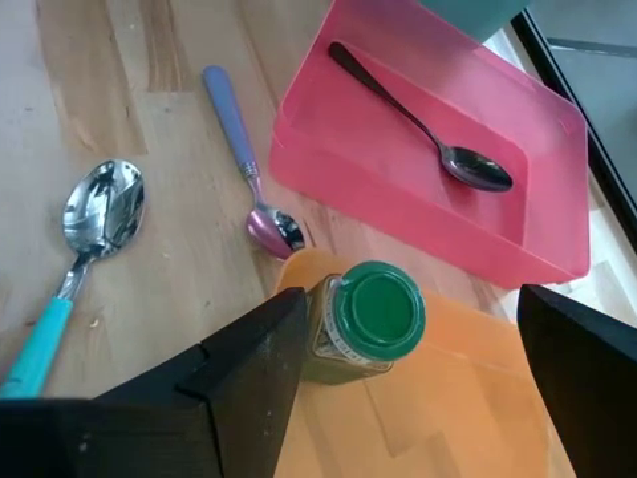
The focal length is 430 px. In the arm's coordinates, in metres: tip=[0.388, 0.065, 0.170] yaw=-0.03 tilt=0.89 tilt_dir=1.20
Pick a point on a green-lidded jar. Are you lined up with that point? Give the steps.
Green-lidded jar: pixel (374, 316)
Where the gripper would land if lowered vertically: (286, 391)
Gap right in the picture ≈ 0.015 m
Gap up in the picture ≈ 0.019 m
Picture right, in the arm's axes = (cos(yaw), sin(yaw)) = (cos(-0.03), sin(-0.03)) = (1.000, -0.030)
Picture up, in the arm's axes = (-sin(yaw), cos(yaw)) = (0.030, 1.000)
Move = gap right × picture right + gap up × picture up = 0.015 × (1.000, -0.030) + 0.019 × (0.030, 1.000) = (0.016, 0.019) m
New position = tip + move = (0.388, 0.065) + (0.016, 0.019) = (0.404, 0.084) m
Distance to move = √(0.016² + 0.019²) = 0.025 m
Lined up (within 0.02 m)? 0.025 ≥ 0.02, so no
